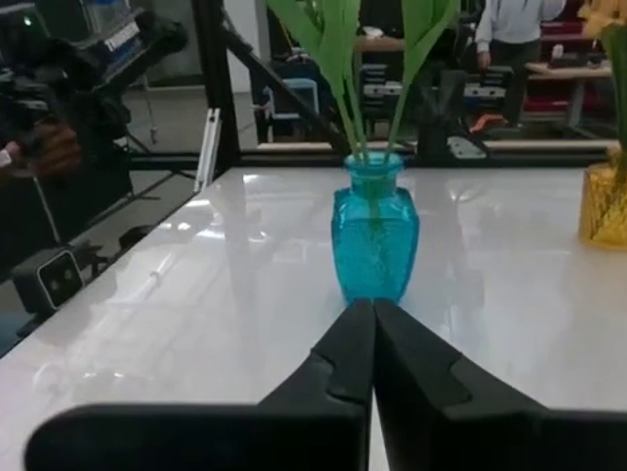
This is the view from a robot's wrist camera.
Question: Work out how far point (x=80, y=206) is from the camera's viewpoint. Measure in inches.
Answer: About 106.7 in.

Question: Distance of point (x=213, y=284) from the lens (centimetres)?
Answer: About 42.3 cm.

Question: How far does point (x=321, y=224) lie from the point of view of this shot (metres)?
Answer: About 0.536 m.

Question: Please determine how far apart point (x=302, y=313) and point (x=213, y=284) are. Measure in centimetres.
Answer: About 10.4 cm.

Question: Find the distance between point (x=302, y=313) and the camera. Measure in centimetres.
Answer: About 37.1 cm.

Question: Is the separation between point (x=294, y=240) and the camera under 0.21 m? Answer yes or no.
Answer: No.

